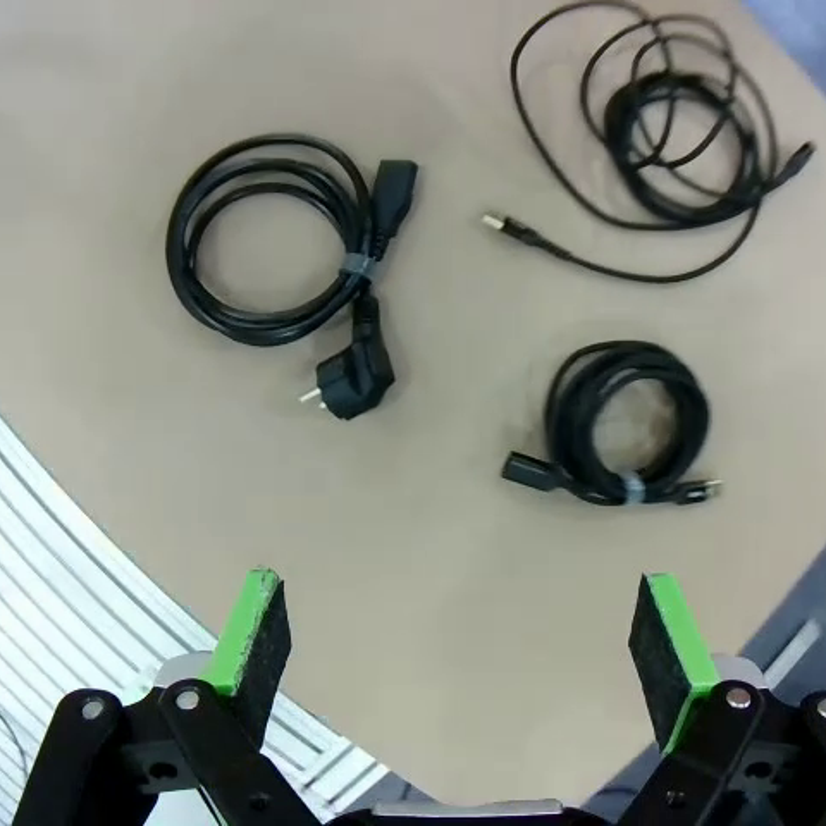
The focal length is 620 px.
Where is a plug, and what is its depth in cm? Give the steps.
Pixel: (357, 377)
Endpoints: (344, 351), (395, 380)
Size in the image = √((395 − 344)² + (380 − 351)²) = 59 px
Actual size ≈ 3.2 cm
Depth = focal length × actual size ÷ size in the image = 620 × 3.2 ÷ 59 = 33.6 cm
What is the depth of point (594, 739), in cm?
39.8
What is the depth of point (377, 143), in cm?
35.7
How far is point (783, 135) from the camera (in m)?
0.380
